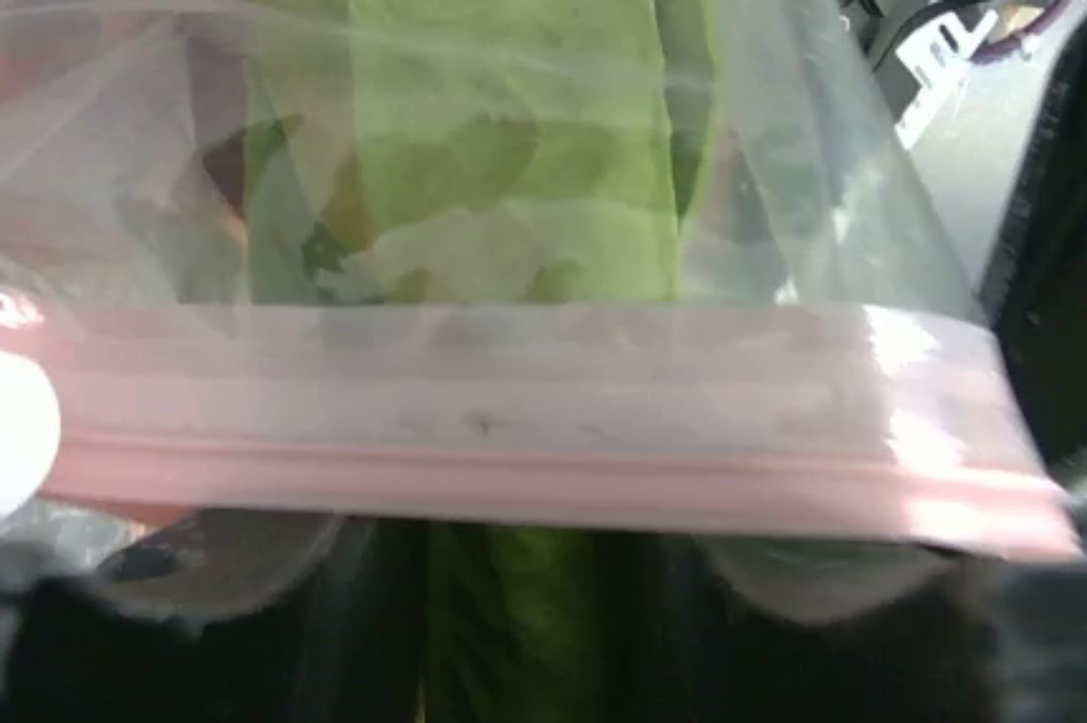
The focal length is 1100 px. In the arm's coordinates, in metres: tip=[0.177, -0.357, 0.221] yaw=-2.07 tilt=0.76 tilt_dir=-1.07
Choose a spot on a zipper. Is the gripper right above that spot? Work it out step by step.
Zipper: at (456, 415)
Spot straight below the gripper: (200, 106)
Offset right in the picture ≈ -0.029 m, after correcting for the viewing angle (in raw pixels, the point is right of the landing spot)
Offset up in the picture ≈ 0.014 m, after correcting for the viewing angle (in raw pixels, the point is below the landing spot)
Picture right, in the arm's axes = (cos(yaw), sin(yaw)) = (cos(-2.07), sin(-2.07)) = (-0.479, -0.878)
Picture up, in the arm's axes = (-sin(yaw), cos(yaw)) = (0.878, -0.479)
Move = offset right * picture right + offset up * picture up = -0.029 * (-0.479, -0.878) + 0.014 * (0.878, -0.479) = (0.026, 0.019) m
New position = tip + move = (0.177, -0.357) + (0.026, 0.019) = (0.203, -0.338) m
Distance to move = sqrt(0.026^2 + 0.019^2) = 0.032 m
Lined up (within 0.02 m)? 0.032 >= 0.02, so no
